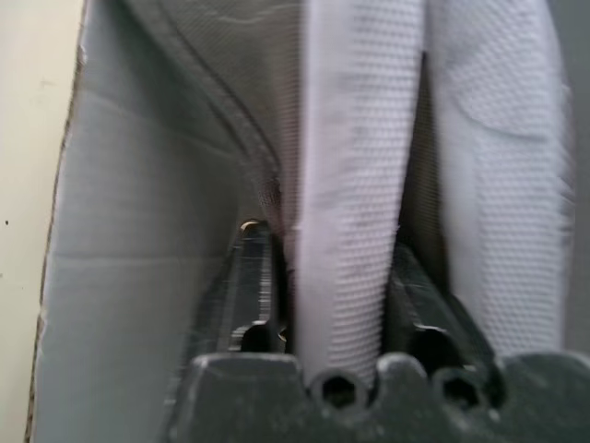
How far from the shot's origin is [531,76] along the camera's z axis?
62 mm

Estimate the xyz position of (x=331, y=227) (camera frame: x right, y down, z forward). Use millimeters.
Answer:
(7, 1, 62)

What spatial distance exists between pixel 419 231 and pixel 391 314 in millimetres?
19

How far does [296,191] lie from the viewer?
0.065 meters

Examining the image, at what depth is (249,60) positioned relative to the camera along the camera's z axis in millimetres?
73

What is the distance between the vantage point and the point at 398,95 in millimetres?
61

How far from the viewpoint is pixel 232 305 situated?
0.200 ft

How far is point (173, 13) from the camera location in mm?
74

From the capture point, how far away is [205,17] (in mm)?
73

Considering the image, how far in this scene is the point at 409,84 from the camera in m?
0.062

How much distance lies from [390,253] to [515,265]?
22 mm

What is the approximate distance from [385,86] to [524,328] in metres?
0.050

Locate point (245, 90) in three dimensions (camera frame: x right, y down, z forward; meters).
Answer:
(-0.010, -0.027, 0.077)

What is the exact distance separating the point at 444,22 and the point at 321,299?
5.3cm

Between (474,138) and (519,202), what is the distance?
1.4 centimetres

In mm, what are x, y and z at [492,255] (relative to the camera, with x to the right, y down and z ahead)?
(36, 6, 66)

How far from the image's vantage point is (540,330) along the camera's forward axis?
0.066 m
